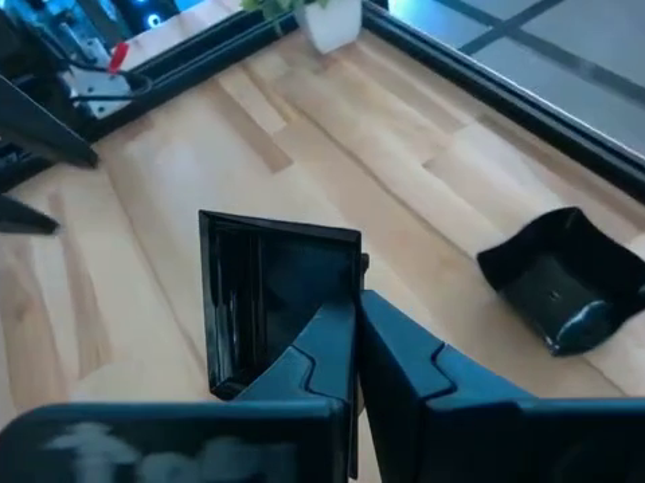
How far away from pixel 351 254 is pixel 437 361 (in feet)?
0.151

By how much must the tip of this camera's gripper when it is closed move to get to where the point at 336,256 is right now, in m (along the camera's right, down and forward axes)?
(-0.007, -0.014, 0.007)

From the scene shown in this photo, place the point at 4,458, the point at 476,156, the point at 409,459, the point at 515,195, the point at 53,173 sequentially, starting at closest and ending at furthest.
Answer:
1. the point at 4,458
2. the point at 409,459
3. the point at 515,195
4. the point at 476,156
5. the point at 53,173

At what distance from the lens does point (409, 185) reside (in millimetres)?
389

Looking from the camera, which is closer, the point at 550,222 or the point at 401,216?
the point at 550,222

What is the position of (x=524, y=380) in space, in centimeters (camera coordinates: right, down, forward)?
(13.2, 9.0, 28.3)

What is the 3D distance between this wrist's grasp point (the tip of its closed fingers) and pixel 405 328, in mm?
27

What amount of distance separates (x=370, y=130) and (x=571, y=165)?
18.4 centimetres

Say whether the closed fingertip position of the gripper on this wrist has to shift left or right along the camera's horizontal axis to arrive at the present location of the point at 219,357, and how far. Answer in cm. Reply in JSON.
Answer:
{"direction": "left", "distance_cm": 4.3}

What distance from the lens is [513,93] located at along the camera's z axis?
412 millimetres

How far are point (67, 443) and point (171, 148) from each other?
0.487 meters

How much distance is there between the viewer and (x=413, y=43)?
480 millimetres

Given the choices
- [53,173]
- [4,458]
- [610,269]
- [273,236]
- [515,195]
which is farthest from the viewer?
[53,173]

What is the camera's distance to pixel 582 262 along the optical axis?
0.308 metres

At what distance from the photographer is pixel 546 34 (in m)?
1.778

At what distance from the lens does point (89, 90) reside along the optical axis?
0.513 m

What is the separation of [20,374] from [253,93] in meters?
0.363

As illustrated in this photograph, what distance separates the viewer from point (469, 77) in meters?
0.434

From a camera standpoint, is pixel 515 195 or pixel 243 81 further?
pixel 243 81

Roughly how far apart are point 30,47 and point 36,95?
0.056 meters

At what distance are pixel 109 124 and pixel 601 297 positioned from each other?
1.726 feet

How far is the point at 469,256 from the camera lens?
0.339m

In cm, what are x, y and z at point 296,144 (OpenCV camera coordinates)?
(-2.7, -10.0, 44.7)

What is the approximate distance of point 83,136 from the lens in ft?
1.668

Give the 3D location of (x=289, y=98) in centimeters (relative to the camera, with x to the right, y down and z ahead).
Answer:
(-3.7, -16.1, 48.9)

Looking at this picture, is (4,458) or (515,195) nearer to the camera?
(4,458)

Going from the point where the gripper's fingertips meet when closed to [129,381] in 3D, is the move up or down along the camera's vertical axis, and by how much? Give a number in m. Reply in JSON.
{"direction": "down", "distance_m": 0.091}
